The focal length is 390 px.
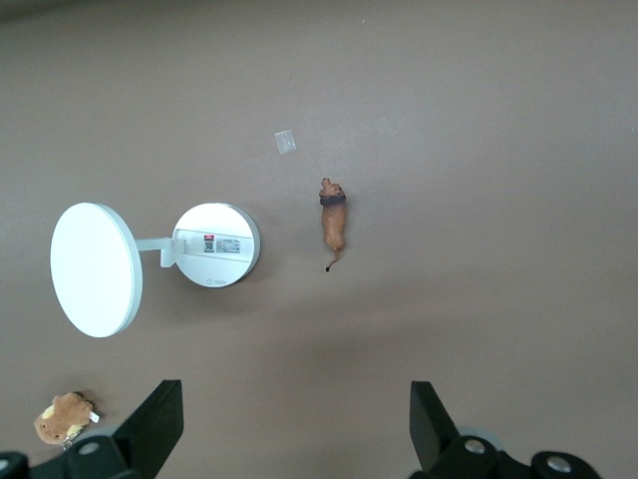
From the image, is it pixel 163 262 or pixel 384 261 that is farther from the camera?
pixel 384 261

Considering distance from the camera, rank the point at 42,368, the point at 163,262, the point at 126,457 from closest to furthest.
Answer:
the point at 126,457 < the point at 163,262 < the point at 42,368

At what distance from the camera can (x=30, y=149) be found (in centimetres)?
58.0

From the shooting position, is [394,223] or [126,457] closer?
[126,457]

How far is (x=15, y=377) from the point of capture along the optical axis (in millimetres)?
617

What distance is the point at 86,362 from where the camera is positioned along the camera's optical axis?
60.5 centimetres

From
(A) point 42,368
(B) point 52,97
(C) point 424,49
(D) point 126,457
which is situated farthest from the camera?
(A) point 42,368

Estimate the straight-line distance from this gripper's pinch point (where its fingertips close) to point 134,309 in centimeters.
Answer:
21.1

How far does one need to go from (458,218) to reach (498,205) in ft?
0.192

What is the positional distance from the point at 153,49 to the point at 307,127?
251mm

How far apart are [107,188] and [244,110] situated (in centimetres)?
23.9

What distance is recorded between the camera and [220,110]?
552 millimetres

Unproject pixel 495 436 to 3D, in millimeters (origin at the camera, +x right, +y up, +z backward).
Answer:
(257, -284, -566)

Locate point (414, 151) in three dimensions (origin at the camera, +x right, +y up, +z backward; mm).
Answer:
(128, 129, -538)

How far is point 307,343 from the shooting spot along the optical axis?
0.574m

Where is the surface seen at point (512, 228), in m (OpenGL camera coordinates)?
(0.266, 0.022, -0.537)

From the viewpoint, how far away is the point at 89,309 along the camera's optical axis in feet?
1.107

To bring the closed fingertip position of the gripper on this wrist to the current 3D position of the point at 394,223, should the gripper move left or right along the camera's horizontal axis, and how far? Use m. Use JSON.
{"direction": "right", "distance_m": 0.113}

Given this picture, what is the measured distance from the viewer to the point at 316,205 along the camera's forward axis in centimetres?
55.5

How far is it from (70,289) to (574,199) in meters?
0.613

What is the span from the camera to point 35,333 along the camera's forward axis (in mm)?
607

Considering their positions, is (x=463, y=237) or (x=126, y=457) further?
(x=463, y=237)

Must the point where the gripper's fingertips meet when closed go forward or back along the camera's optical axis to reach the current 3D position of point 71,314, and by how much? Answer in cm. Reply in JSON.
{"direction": "forward", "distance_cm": 18.7}

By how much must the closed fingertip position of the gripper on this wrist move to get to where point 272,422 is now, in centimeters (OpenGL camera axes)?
(-6.6, -21.2, -42.6)

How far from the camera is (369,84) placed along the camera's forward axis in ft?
1.752

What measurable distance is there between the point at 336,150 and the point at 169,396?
1.493 ft

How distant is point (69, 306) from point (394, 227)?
1.303 ft
